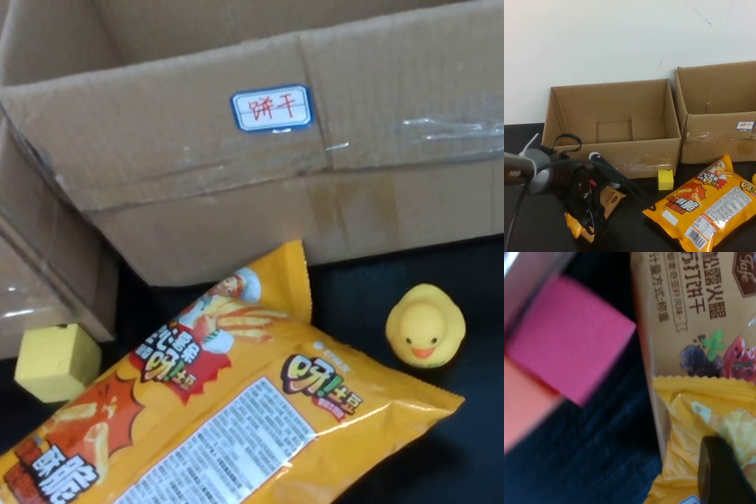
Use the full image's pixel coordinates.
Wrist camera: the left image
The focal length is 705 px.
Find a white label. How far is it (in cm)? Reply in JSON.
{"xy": [273, 110], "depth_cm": 34.9}
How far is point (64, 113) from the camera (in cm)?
34.3
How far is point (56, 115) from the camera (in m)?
0.344
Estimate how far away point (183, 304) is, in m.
0.485
